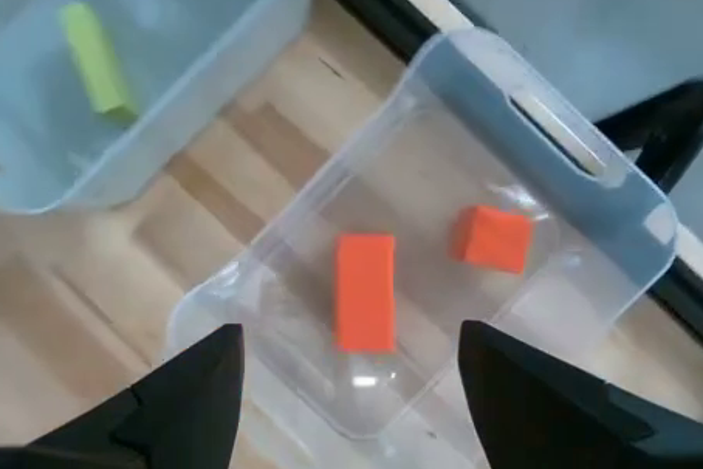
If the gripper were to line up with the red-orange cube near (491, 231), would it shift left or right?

Easy: right.

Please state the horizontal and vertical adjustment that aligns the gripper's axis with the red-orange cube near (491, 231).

It's 8.3 centimetres right and 2.2 centimetres down.

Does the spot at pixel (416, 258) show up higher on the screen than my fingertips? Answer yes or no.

Yes.

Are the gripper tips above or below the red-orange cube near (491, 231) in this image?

The gripper tips appear below the red-orange cube near (491, 231) in the image.

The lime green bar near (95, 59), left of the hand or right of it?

My answer: left.

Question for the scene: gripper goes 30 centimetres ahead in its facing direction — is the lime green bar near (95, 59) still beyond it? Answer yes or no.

no

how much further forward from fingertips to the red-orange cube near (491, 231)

15.1 centimetres or so.

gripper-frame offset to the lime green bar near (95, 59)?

It's 12.6 centimetres left, 6.1 centimetres up and 19.1 centimetres forward.

